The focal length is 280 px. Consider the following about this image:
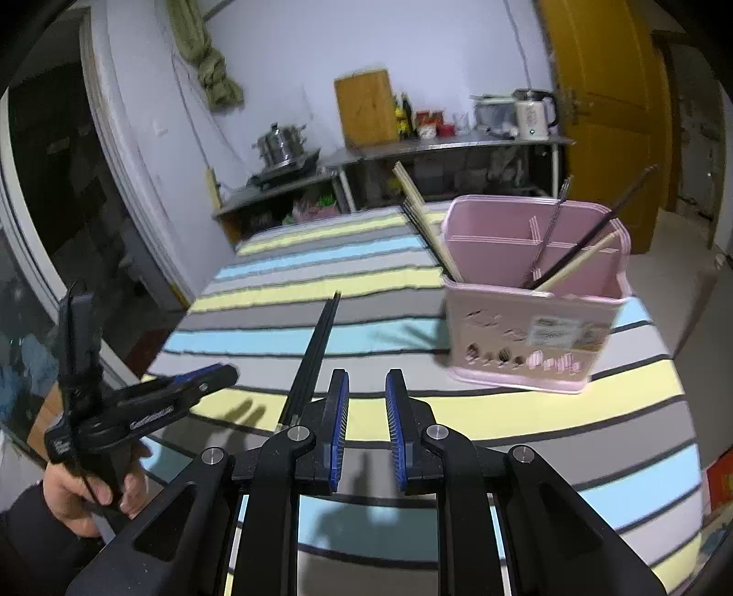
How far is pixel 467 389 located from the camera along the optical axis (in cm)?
23.8

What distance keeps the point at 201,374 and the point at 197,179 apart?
1.415 m

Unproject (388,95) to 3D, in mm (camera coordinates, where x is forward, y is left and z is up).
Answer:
(1178, -127, 1115)

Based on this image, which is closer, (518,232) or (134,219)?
(518,232)

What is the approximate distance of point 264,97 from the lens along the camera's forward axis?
4.177ft

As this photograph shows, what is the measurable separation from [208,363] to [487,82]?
1.738 metres

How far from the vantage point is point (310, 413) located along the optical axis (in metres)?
0.089

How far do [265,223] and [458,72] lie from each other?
138.3 centimetres

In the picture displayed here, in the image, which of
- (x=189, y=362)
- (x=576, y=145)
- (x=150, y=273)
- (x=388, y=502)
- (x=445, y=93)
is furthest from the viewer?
(x=150, y=273)

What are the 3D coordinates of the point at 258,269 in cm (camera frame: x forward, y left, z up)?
(53.7, 21.2, 7.4)

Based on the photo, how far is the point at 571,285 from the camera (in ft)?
0.589

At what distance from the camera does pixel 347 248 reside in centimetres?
50.1

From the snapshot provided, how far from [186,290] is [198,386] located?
4.521 ft

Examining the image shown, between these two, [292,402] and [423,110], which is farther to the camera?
[423,110]

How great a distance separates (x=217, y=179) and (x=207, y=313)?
124.3cm

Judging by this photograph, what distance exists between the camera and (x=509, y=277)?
20.5 cm

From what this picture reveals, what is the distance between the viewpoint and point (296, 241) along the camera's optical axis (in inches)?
23.38

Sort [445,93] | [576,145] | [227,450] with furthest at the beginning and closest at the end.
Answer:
1. [445,93]
2. [576,145]
3. [227,450]

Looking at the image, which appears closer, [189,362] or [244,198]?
[189,362]

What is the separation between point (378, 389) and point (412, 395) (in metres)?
0.035

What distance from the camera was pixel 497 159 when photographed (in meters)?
1.241

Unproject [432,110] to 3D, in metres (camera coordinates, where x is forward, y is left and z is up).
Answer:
(1.244, -0.375, 1.079)

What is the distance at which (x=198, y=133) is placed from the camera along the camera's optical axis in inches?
44.44
